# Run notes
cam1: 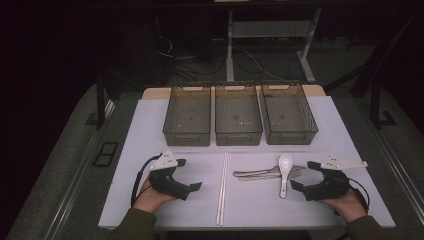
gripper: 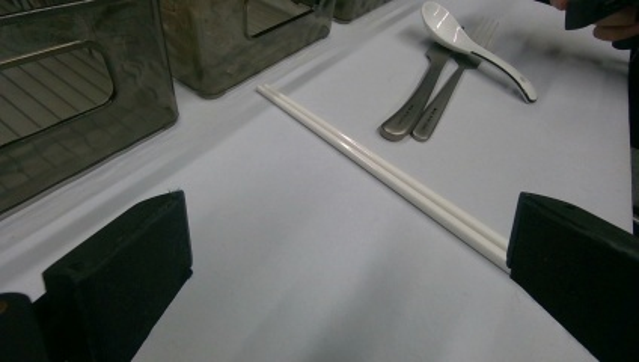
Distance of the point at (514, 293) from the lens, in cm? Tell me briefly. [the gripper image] It's 16.3 centimeters away.
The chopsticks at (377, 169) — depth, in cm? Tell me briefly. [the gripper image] I'd estimate 20.3 centimeters.
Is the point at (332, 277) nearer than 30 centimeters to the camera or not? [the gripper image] yes
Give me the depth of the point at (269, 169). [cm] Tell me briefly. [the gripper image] It's 19.1 centimeters away.
